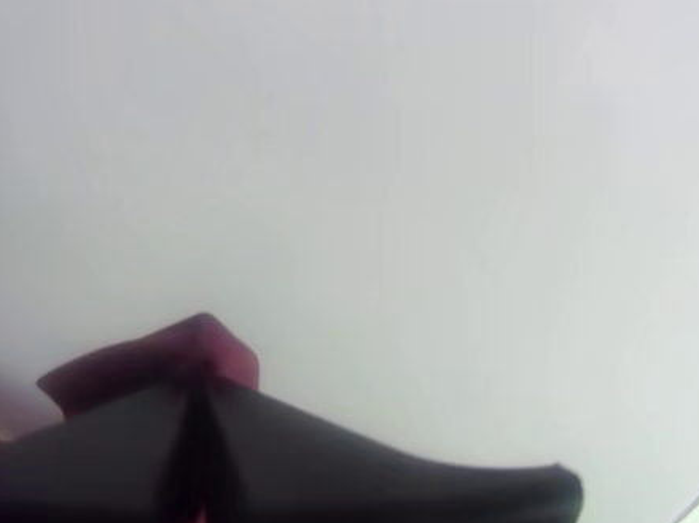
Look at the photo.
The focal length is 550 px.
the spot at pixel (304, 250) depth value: 17in.
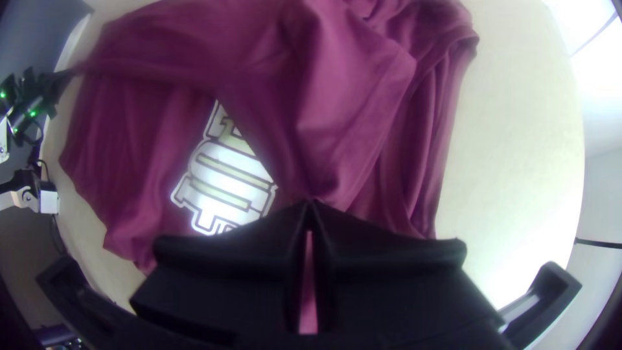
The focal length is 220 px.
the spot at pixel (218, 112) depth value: 7in.
